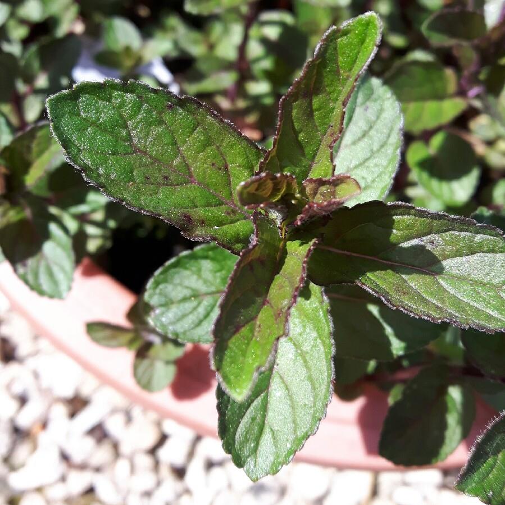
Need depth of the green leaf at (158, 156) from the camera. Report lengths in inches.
5.9
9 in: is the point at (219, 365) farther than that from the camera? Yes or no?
No.
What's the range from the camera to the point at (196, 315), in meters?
0.182
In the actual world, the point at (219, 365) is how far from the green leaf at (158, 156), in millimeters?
40
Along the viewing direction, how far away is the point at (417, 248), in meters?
0.150
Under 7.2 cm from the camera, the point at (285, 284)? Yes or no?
No.
